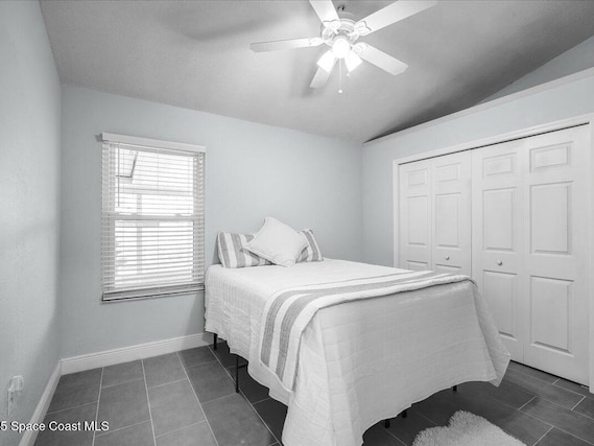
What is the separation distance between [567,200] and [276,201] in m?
2.64

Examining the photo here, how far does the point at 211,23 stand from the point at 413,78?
6.45 feet

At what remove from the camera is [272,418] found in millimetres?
1892

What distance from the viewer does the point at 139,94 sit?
2739 millimetres

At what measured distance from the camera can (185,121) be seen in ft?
9.88

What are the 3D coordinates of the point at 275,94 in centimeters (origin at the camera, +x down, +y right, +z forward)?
(-126, -21, 301)

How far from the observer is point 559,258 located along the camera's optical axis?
2.42m

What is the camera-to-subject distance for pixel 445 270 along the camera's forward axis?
325 centimetres

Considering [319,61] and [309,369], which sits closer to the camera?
[309,369]

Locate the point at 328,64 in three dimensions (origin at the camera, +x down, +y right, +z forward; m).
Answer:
(-1.09, 0.22, 2.10)

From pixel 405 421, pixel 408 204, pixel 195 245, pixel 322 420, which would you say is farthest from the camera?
pixel 408 204

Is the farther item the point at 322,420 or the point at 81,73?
the point at 81,73

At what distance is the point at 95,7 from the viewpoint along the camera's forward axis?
198cm

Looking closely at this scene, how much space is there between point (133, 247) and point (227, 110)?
1.60m

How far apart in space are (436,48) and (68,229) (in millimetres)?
3454

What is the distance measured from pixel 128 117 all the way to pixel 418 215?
3.13 metres

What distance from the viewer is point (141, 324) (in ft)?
9.15

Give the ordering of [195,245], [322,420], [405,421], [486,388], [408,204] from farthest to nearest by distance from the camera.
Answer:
[408,204], [195,245], [486,388], [405,421], [322,420]

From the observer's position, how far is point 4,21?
127cm

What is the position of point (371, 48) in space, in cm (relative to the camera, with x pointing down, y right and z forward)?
(-114, 49, 200)

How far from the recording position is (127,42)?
2.25 metres

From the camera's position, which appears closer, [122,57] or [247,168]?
[122,57]

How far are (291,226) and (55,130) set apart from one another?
231 centimetres
